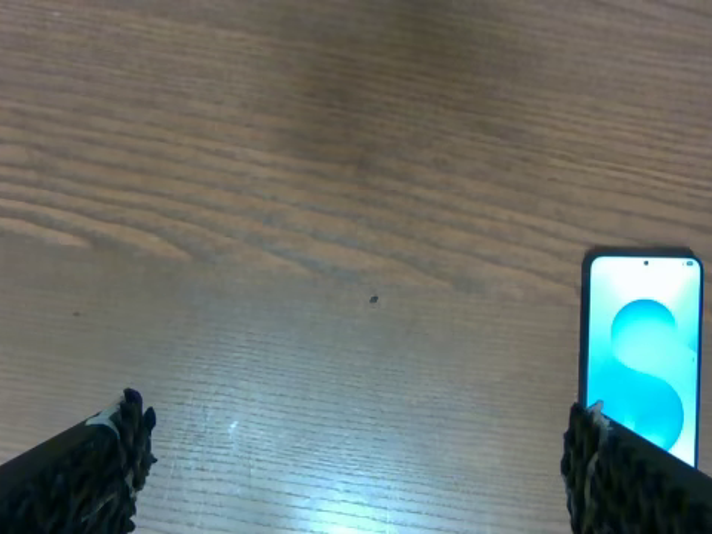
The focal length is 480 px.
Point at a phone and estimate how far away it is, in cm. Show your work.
Pixel: (643, 282)
Edge pixels: (581, 354), (701, 358)
Span in the image = √((701 - 581)² + (358 - 354)²) = 120 px
Physical span ≈ 7.7 cm
Depth = focal length × physical span / span in the image = 480 × 7.7 / 120 = 30.8 cm
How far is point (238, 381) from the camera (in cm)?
29.3
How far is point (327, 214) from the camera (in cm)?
29.6
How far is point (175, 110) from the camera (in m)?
0.290
